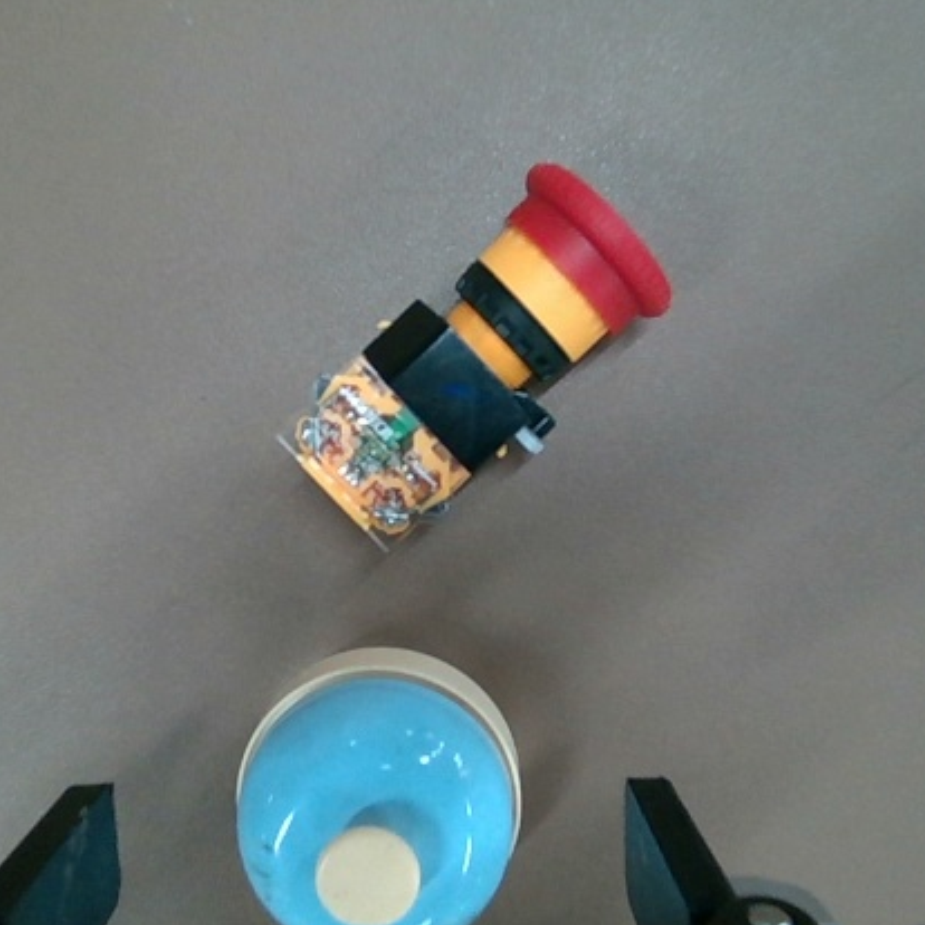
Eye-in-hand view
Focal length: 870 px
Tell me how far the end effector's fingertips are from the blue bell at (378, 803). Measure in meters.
0.007 meters
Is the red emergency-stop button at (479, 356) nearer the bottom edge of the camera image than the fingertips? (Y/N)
N
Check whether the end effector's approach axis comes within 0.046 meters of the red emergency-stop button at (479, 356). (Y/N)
N
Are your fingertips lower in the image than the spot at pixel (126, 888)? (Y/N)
N
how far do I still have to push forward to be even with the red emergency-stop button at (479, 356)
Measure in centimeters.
1.2 centimeters
